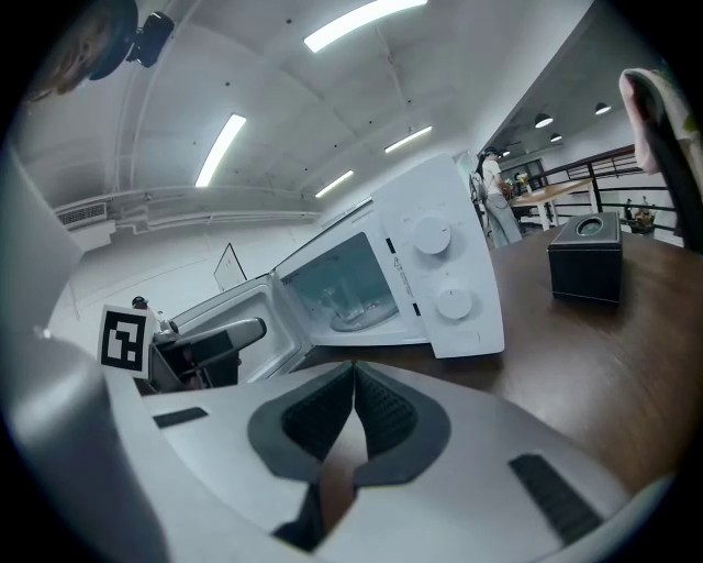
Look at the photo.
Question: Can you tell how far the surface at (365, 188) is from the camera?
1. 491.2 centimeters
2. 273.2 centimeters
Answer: 1. 491.2 centimeters

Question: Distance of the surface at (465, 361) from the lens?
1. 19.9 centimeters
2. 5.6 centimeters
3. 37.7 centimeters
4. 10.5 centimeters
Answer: 1. 19.9 centimeters

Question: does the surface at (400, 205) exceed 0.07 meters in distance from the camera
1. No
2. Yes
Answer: 2. Yes

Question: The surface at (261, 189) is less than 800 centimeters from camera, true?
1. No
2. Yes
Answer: 2. Yes

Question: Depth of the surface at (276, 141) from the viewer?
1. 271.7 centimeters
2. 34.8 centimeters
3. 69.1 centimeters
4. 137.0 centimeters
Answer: 1. 271.7 centimeters

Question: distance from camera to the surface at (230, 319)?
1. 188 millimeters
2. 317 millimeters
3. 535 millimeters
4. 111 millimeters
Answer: 2. 317 millimeters

